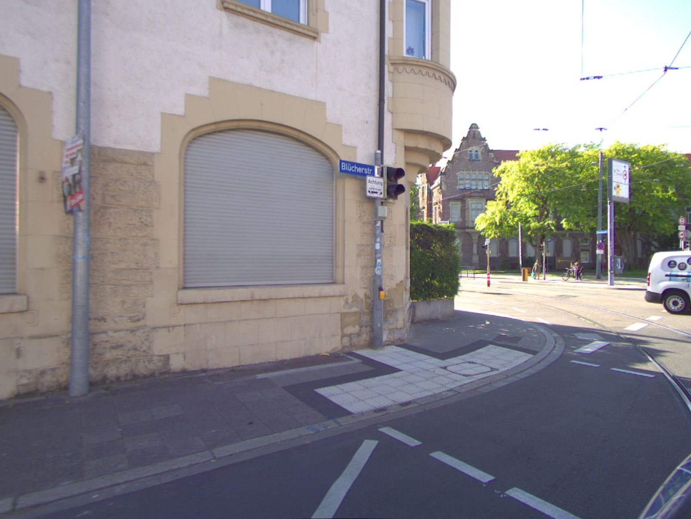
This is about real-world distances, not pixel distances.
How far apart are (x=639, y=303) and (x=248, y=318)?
14.4m

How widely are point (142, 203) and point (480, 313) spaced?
368 inches

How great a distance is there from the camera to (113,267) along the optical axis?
5357 mm

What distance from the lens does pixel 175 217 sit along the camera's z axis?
5799 millimetres

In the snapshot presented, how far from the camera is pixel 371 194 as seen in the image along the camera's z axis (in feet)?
23.6

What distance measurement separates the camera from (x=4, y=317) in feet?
15.6

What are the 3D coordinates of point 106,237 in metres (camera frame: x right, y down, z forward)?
(-2.95, -0.26, 5.30)

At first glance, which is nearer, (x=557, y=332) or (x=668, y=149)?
(x=557, y=332)

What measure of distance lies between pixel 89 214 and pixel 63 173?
53 cm

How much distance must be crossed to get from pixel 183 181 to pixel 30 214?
1.80m

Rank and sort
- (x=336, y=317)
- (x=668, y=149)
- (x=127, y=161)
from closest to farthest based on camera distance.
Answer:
(x=127, y=161), (x=336, y=317), (x=668, y=149)

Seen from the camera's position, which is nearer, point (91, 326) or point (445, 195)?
point (91, 326)

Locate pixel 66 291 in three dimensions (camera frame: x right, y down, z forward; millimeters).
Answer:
(-3306, 361, 5094)

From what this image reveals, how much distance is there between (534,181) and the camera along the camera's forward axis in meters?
39.9

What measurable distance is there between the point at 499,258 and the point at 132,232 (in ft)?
183

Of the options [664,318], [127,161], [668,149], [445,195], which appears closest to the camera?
[127,161]

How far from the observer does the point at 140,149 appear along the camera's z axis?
5.54 metres

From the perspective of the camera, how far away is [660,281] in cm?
1285

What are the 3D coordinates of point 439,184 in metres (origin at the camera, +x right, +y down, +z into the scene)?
(13.83, -10.53, 62.73)

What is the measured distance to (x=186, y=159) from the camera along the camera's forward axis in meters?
6.01

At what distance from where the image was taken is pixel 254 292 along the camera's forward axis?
6.32m

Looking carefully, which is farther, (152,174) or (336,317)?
(336,317)

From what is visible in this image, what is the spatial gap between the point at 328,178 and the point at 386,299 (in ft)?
7.53
